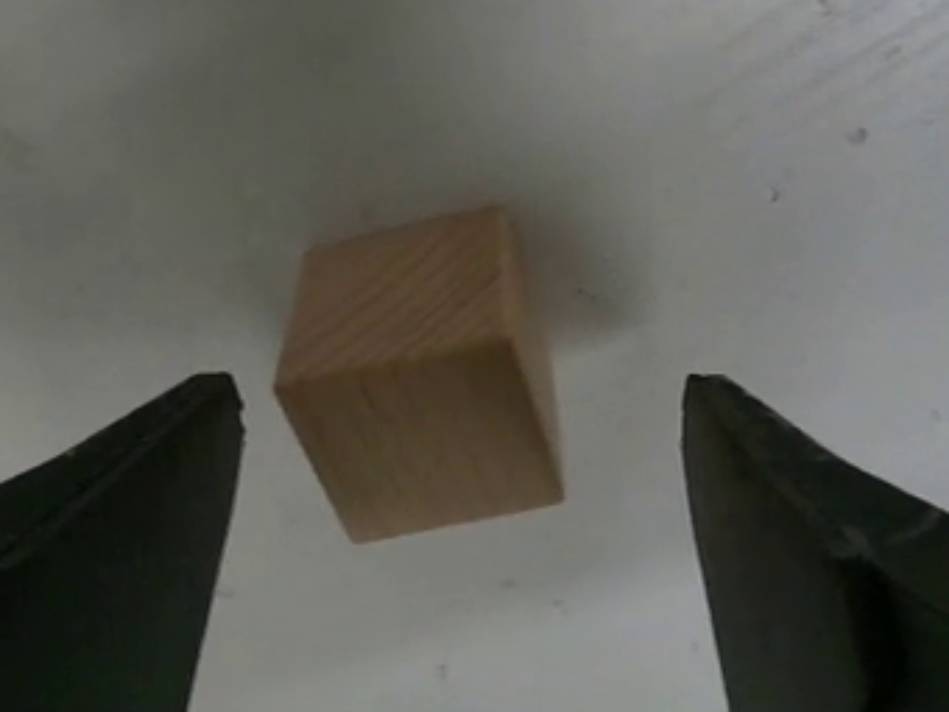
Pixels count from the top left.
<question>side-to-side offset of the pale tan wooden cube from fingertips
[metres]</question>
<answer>0.004 metres to the left</answer>
